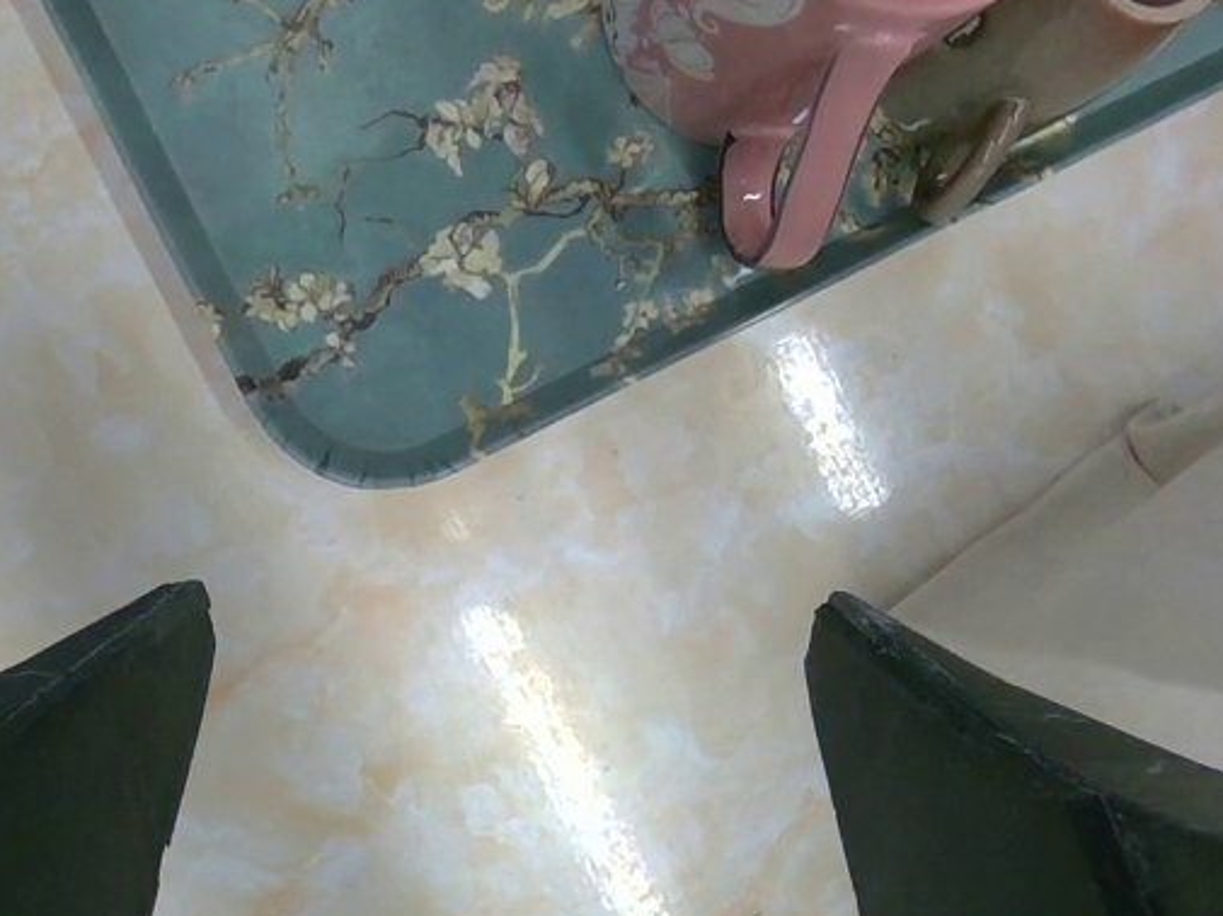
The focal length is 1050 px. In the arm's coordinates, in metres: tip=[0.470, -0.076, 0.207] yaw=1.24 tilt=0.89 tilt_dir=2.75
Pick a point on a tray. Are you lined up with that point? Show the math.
Tray: at (434, 216)
Going straight down, the gripper lands at: (450, 556)
Offset right in the picture ≈ -0.006 m
Offset up in the picture ≈ 0.106 m
Picture right, in the arm's axes = (cos(yaw), sin(yaw)) = (cos(1.24), sin(1.24)) = (0.325, 0.946)
Picture up, in the arm's axes = (-sin(yaw), cos(yaw)) = (-0.946, 0.325)
Move = offset right × picture right + offset up × picture up = -0.006 × (0.325, 0.946) + 0.106 × (-0.946, 0.325) = (-0.102, 0.029) m
Goal = tip + move = (0.470, -0.076) + (-0.102, 0.029) = (0.368, -0.047) m
Distance to move = √((-0.102)² + 0.029²) = 0.106 m
Lined up (within 0.02 m)? 0.106 ≥ 0.02, so no
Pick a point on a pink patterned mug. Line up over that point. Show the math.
Pink patterned mug: at (778, 1)
Going straight down, the gripper lands at: (450, 556)
Offset right in the picture ≈ 0.069 m
Offset up in the picture ≈ 0.129 m
Picture right, in the arm's axes = (cos(yaw), sin(yaw)) = (cos(1.24), sin(1.24)) = (0.325, 0.946)
Picture up, in the arm's axes = (-sin(yaw), cos(yaw)) = (-0.946, 0.325)
Move = offset right × picture right + offset up × picture up = 0.069 × (0.325, 0.946) + 0.129 × (-0.946, 0.325) = (-0.100, 0.107) m
Goal = tip + move = (0.470, -0.076) + (-0.100, 0.107) = (0.370, 0.031) m
Distance to move = √((-0.100)² + 0.107²) = 0.146 m
Lined up before moving (within 0.02 m)? 0.146 ≥ 0.02, so no
